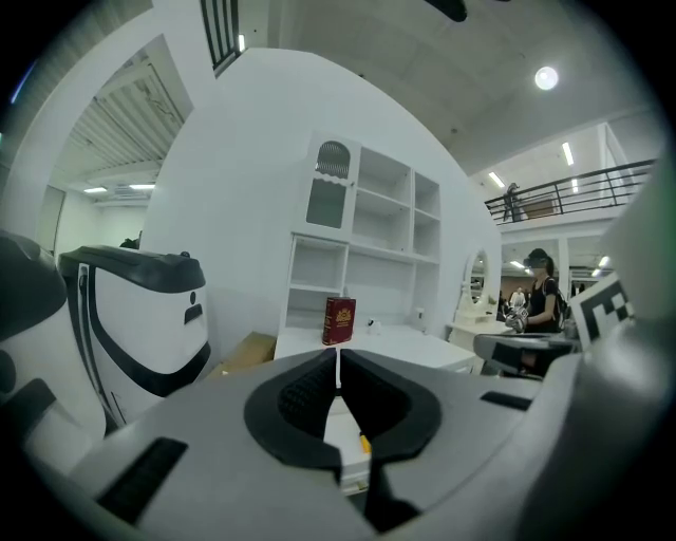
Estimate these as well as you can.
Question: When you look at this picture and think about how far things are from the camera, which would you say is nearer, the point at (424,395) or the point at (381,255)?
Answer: point at (424,395)

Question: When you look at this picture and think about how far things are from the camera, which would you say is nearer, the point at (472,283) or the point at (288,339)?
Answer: point at (288,339)

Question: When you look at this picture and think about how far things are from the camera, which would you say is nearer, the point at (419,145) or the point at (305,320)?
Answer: point at (305,320)

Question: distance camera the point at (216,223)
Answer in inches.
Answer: 34.7

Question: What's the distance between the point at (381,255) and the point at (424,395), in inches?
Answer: 41.5

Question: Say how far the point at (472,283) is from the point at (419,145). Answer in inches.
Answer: 67.0

